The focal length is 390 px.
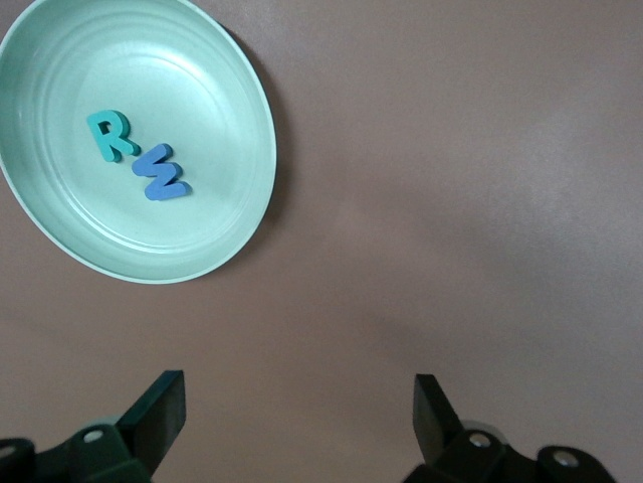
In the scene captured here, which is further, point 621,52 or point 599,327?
point 599,327

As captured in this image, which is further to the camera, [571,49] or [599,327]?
[599,327]

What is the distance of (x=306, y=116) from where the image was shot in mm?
272

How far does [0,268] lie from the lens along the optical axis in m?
0.330

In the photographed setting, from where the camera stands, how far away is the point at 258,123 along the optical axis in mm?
263

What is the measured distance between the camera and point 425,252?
0.298m

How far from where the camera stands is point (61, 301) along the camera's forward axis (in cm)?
33.6

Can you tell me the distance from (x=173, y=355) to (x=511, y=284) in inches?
11.52

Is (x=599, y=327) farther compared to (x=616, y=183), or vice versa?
(x=599, y=327)

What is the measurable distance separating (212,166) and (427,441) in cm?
22.8

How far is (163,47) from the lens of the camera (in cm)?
26.0

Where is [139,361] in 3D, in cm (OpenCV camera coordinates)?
(-16.8, 10.5, 35.1)

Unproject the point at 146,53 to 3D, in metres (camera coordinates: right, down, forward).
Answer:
(-0.121, -0.130, 0.262)

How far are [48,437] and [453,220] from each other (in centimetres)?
44.1

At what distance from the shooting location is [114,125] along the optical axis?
0.893 feet

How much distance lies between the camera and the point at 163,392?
130mm

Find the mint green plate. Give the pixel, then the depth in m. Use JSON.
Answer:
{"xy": [136, 136], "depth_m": 0.281}

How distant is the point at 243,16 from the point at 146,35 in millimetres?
66
